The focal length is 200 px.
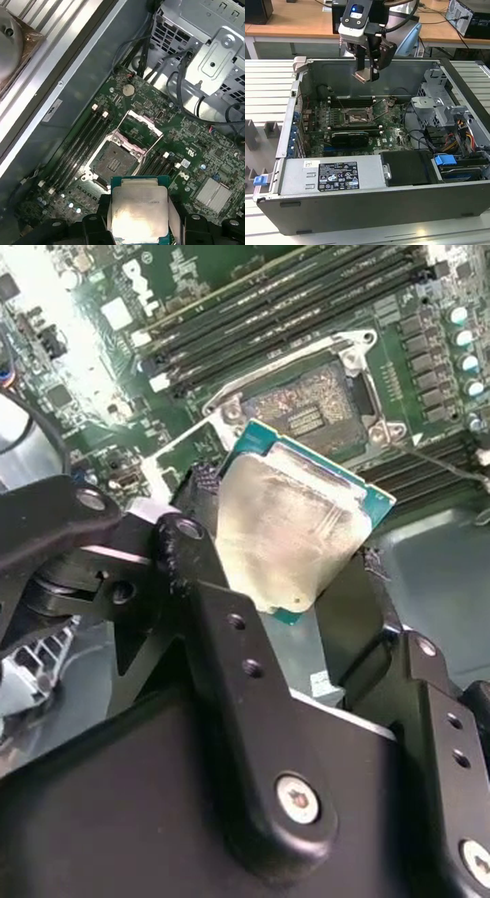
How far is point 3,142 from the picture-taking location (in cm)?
18.7

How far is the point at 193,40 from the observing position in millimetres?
268

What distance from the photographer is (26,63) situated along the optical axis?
369 millimetres

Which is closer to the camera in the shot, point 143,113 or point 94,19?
point 94,19

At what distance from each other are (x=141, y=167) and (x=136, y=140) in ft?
0.143

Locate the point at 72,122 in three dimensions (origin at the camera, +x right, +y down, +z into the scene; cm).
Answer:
(-7.9, 0.0, 32.2)

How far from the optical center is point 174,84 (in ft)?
1.143

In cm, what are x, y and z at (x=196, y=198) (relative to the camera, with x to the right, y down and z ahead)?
(12.0, 12.4, 32.2)

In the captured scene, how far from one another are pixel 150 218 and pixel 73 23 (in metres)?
0.352

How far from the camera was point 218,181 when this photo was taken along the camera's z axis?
323 mm

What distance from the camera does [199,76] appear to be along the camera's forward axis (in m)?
0.253

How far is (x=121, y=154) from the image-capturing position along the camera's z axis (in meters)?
0.327

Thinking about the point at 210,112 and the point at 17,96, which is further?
the point at 17,96

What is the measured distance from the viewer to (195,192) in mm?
325

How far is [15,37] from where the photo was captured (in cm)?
34.1

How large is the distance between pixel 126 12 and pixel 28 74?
232mm

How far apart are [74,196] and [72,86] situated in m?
0.196

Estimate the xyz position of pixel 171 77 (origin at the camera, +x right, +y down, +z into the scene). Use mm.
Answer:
(83, -77, 344)

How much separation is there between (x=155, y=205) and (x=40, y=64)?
1.066 ft

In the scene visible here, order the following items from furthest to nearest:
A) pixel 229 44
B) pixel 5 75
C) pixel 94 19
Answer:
pixel 5 75 → pixel 229 44 → pixel 94 19

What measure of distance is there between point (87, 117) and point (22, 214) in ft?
0.634

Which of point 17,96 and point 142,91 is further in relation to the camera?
point 17,96

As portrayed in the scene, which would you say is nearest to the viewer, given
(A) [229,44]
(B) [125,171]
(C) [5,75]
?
(A) [229,44]
